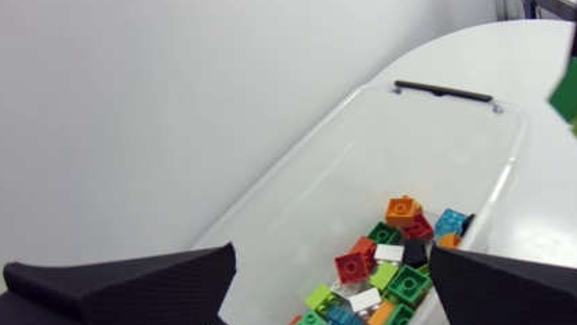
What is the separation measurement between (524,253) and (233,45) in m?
0.519

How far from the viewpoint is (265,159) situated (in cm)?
59.0

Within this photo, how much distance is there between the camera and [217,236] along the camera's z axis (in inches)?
10.11

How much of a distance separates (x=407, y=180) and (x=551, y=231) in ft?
0.662

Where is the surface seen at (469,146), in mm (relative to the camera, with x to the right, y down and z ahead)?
(178, -18, 270)

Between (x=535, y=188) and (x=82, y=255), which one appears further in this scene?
(x=82, y=255)

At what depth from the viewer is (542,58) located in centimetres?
48.7

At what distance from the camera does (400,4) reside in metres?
0.703

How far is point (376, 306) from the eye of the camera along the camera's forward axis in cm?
28.8

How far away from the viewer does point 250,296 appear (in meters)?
0.281

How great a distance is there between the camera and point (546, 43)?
1.695ft

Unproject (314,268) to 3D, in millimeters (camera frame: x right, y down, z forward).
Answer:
(27, 116, 328)

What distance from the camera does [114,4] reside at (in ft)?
1.168

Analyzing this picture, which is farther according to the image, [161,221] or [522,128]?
[161,221]

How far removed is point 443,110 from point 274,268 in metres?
0.226

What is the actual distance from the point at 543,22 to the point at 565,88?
818 millimetres

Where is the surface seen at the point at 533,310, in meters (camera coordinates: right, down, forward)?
(0.045, 0.028, 0.040)

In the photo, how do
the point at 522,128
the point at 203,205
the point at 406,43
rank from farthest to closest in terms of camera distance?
1. the point at 406,43
2. the point at 203,205
3. the point at 522,128

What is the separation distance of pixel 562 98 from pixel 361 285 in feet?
0.922

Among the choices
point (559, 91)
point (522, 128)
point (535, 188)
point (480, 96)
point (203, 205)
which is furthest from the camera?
point (203, 205)

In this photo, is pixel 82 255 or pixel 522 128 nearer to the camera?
pixel 522 128

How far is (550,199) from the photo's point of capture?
292 mm

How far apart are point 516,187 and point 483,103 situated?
0.190m
